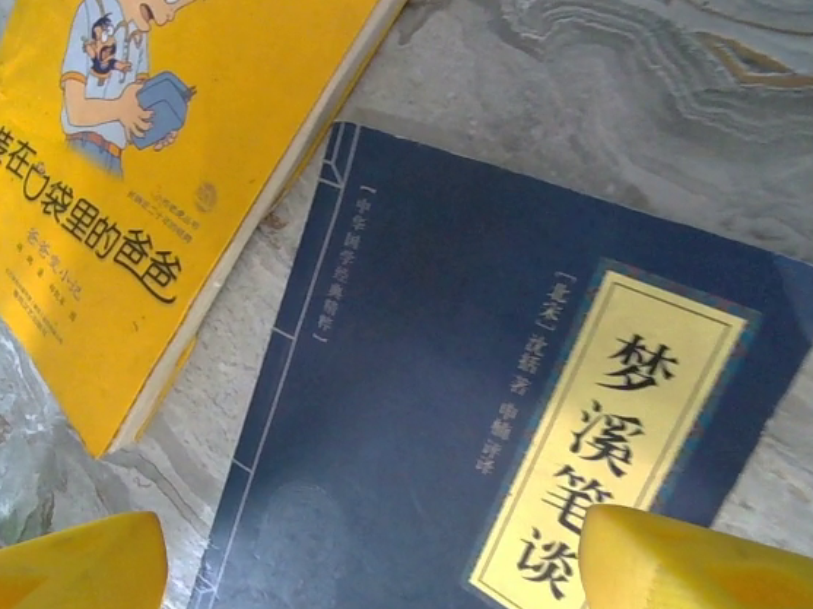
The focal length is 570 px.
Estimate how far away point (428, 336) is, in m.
0.162
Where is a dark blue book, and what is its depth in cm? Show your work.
Location: (482, 411)
Edges: (258, 384), (713, 523)
Size in the image = sqrt((713 - 258)^2 + (523 - 384)^2) = 476 px
True size ≈ 13.5 cm
Distance = focal length * true size / size in the image = 570 * 13.5 / 476 = 16.2 cm
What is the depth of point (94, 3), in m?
0.201
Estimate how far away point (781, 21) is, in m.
0.125
